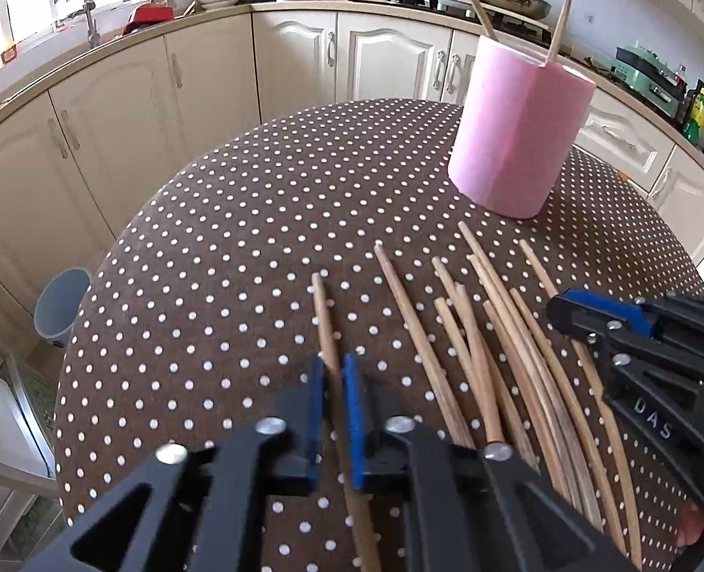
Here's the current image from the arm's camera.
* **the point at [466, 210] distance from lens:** 21.6 cm.
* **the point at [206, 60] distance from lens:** 93.5 cm.
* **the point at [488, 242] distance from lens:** 19.9 cm.
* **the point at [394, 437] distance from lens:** 7.7 cm.
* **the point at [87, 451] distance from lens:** 10.0 cm.
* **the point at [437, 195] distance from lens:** 22.4 cm.
